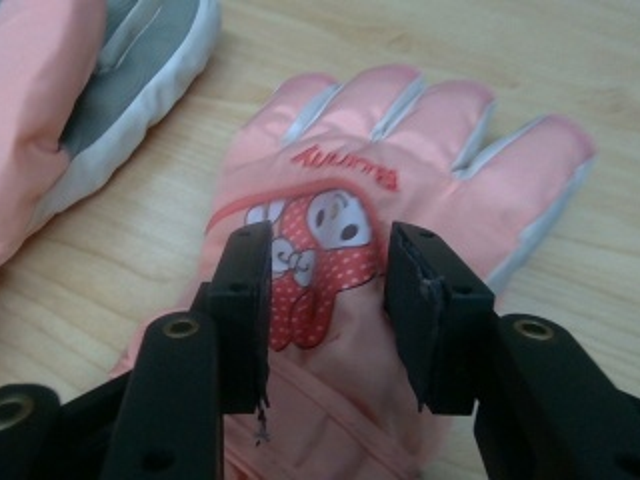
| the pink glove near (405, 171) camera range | 14 cm |
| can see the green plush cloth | 0 |
